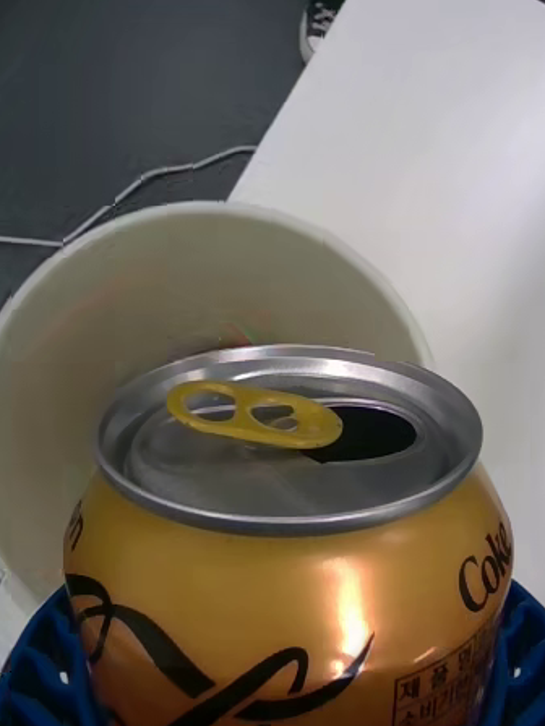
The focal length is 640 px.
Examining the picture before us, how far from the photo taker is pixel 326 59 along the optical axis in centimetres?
60.1

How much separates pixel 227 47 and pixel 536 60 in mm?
1026

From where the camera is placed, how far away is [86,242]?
11.24 inches

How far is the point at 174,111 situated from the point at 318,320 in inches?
48.00

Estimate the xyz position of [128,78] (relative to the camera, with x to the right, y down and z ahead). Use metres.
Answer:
(-0.323, -0.641, 1.442)

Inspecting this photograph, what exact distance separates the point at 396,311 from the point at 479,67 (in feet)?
1.443

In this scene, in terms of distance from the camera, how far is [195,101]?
1438 millimetres

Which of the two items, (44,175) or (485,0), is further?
(44,175)

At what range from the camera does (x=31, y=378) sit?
312 millimetres

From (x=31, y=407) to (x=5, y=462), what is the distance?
37mm

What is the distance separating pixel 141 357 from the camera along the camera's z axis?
40.6 centimetres

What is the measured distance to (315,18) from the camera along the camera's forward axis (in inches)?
57.75

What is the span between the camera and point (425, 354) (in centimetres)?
29.3

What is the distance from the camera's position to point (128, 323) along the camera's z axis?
36.4 centimetres

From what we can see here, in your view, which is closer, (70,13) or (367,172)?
(367,172)

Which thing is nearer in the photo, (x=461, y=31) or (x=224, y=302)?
(x=224, y=302)

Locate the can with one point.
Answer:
[291, 605]

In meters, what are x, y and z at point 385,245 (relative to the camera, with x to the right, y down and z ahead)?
(0.100, -0.105, 0.565)
